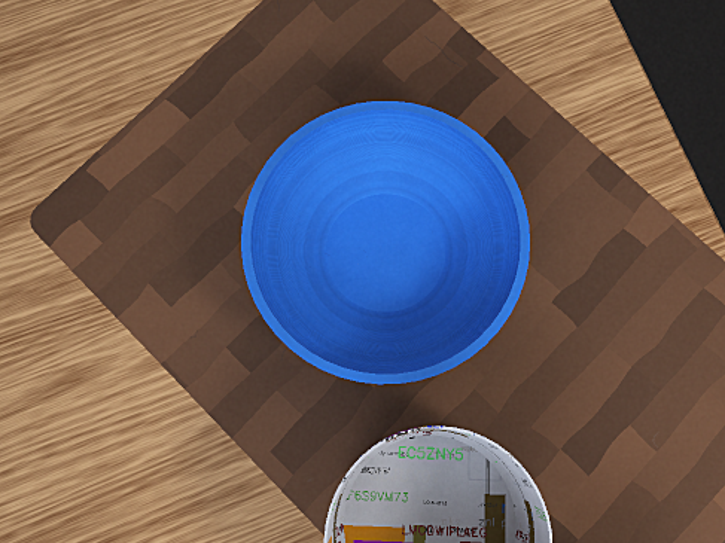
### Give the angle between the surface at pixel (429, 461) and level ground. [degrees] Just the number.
0

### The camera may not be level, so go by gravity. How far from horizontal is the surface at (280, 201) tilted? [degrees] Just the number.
53

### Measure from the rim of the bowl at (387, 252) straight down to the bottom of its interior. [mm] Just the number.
42

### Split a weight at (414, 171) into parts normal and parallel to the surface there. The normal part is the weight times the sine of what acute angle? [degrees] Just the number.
54

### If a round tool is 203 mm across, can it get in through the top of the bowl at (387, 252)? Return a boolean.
False

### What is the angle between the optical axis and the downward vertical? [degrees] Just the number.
9

